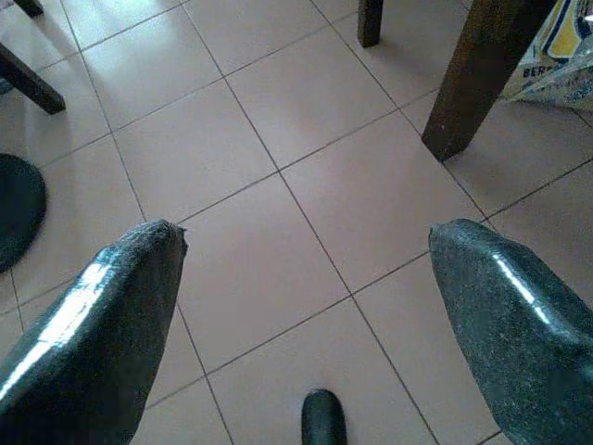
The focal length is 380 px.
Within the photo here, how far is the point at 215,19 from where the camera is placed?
3.069 ft

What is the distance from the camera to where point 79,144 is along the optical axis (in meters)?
0.864

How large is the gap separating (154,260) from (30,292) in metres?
0.849

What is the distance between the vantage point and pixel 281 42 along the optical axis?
34.83 inches

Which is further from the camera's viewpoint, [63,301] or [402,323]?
[402,323]

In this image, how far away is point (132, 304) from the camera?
0.230ft

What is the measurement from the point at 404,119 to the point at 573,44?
298mm

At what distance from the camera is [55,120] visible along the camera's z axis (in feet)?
2.941

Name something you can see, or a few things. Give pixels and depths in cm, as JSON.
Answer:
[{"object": "table leg", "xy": [482, 75], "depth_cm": 50.2}]

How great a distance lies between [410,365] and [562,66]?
0.574m

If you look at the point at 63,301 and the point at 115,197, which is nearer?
the point at 63,301

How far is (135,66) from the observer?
0.918 meters

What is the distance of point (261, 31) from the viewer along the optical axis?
35.54 inches

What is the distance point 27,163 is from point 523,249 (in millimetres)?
1014

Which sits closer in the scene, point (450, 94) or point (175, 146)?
point (450, 94)

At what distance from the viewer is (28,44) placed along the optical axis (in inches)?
38.91

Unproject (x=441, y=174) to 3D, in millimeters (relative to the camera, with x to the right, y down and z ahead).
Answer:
(280, -80, 719)

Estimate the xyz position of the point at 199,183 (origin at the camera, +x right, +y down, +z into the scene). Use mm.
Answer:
(-199, -70, 787)
